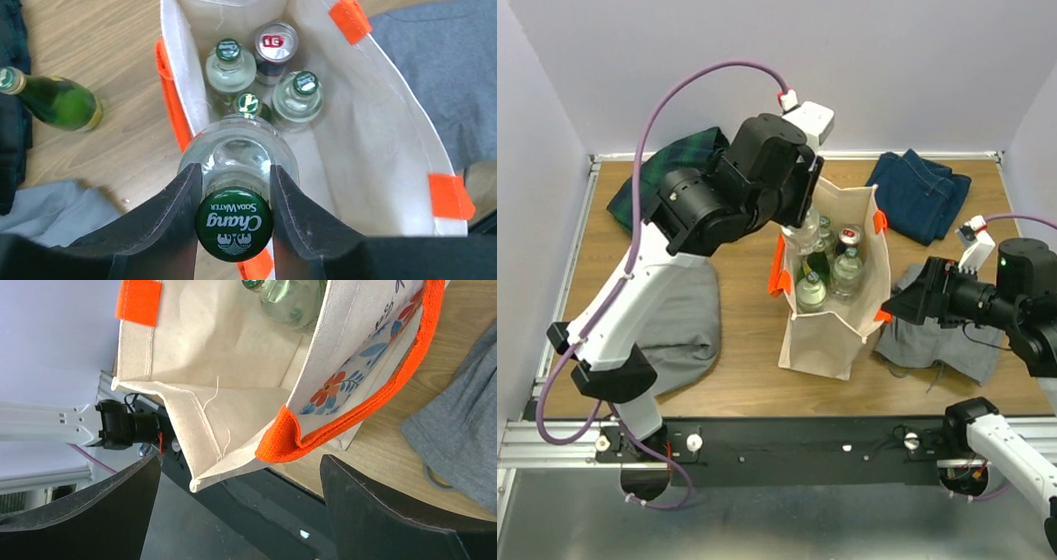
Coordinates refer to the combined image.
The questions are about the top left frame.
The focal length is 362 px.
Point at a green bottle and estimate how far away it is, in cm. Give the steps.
Pixel: (52, 100)
Edges: (39, 120), (54, 76)
Size in the image = √((54 − 39)² + (120 − 76)²) = 46 px
Real size ≈ 5.8 cm
Depth = focal length × real size / size in the image = 362 × 5.8 / 46 = 45.6 cm
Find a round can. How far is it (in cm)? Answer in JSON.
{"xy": [274, 48], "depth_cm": 43.4}
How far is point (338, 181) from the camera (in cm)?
51.3
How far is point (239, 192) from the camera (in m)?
0.113
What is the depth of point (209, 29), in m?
0.382
